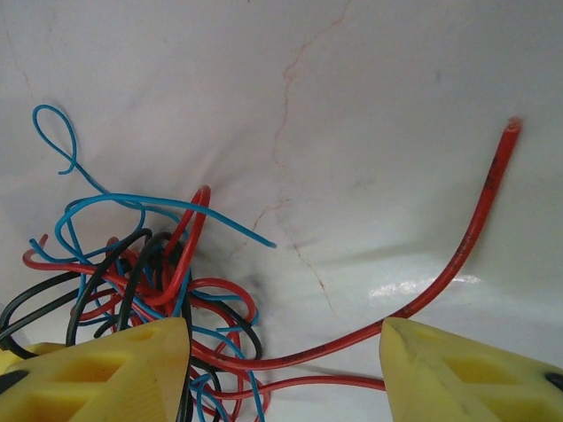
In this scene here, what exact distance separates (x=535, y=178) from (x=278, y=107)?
72 millimetres

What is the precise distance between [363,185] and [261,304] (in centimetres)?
7.8

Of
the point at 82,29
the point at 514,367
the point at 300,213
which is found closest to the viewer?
the point at 514,367

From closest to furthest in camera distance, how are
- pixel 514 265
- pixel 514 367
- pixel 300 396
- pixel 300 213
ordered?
pixel 514 367 → pixel 514 265 → pixel 300 213 → pixel 300 396

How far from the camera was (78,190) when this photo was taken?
206 mm

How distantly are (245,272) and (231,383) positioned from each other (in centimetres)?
8.8

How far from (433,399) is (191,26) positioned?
0.406 feet

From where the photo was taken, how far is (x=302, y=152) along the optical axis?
0.370 feet

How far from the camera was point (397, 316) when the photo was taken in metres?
0.12

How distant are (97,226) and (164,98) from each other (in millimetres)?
115

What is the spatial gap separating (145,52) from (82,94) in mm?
54

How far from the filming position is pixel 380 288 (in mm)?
119

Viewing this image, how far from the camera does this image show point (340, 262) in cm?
12.3

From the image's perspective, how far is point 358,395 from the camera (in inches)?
5.82

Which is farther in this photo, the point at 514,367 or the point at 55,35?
the point at 55,35

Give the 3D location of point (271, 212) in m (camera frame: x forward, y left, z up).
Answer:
(0.131, 0.004, 0.000)

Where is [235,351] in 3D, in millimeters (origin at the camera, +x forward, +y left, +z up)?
(175, 23, -71)

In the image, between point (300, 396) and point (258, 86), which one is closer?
point (258, 86)

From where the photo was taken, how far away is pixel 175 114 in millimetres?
136

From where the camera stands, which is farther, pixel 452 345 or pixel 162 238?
pixel 162 238

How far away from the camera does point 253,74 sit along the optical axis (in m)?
0.11

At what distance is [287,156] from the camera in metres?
0.12

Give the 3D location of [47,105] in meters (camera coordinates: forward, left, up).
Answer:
(0.182, 0.124, 0.056)
